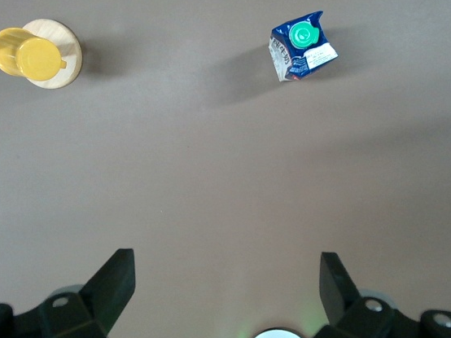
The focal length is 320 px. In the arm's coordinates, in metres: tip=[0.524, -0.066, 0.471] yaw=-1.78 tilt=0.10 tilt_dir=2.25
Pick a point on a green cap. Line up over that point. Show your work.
Green cap: pixel (304, 34)
Spot straight below the gripper: (258, 141)
Gap right in the picture ≈ 0.068 m
Gap up in the picture ≈ 0.165 m
Picture right, in the arm's axes = (cos(yaw), sin(yaw)) = (cos(-1.78), sin(-1.78)) = (-0.208, -0.978)
Picture up, in the arm's axes = (-sin(yaw), cos(yaw)) = (0.978, -0.208)
Move = gap right * picture right + gap up * picture up = 0.068 * (-0.208, -0.978) + 0.165 * (0.978, -0.208) = (0.147, -0.101) m
Goal = tip + move = (0.524, -0.066) + (0.147, -0.101) = (0.671, -0.167) m
Distance to move = sqrt(0.147^2 + (-0.101)^2) = 0.178 m
Lined up already (within 0.02 m)? 0.178 >= 0.02, so no
